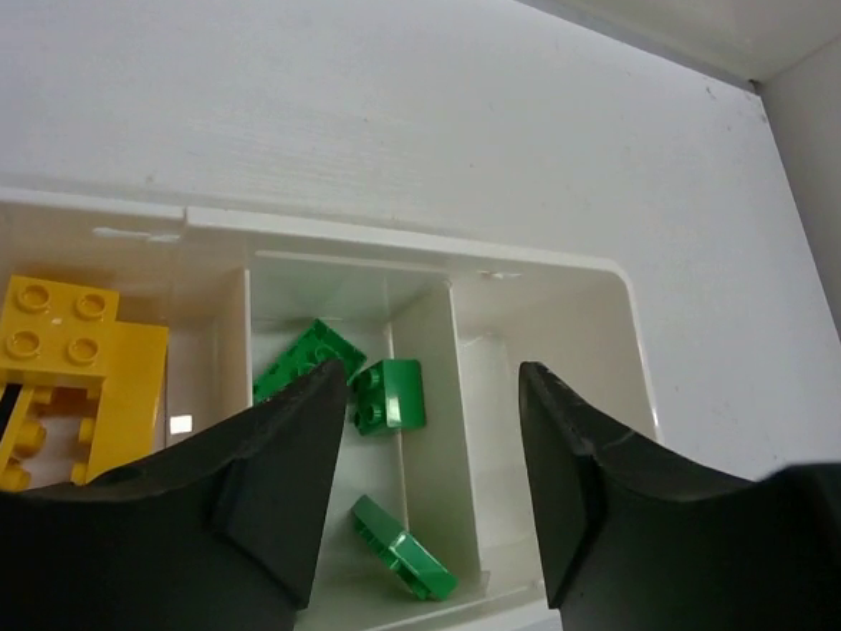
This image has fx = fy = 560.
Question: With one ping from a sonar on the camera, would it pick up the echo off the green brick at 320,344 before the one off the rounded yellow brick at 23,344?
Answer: no

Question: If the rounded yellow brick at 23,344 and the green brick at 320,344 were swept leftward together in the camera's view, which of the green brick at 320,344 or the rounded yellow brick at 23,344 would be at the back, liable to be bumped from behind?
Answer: the green brick

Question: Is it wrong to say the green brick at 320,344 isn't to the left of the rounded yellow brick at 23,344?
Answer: no

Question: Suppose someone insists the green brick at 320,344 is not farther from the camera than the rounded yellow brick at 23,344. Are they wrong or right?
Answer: wrong

